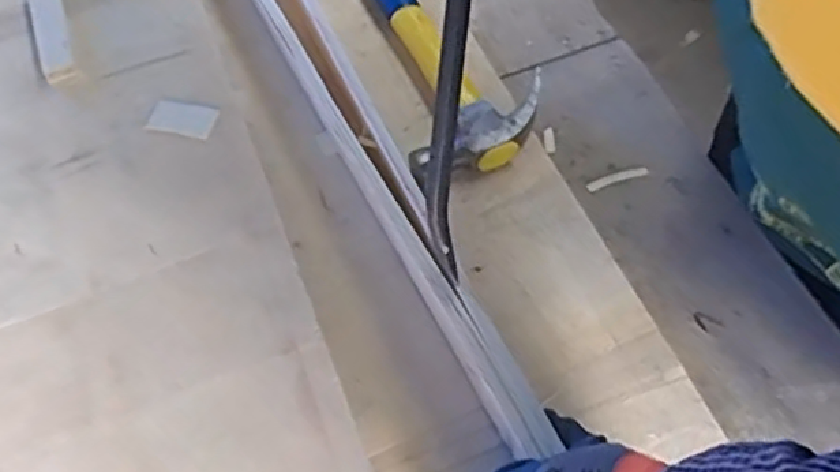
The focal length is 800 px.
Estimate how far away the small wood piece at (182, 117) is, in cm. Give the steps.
Edges: (150, 112), (215, 126)
Physical span ≈ 5.3 cm
Apparent span = √((215 - 150)² + (126 - 112)²) = 66 px
Depth = focal length · physical span / apparent span = 800 · 5.3 / 66 = 64.2 cm
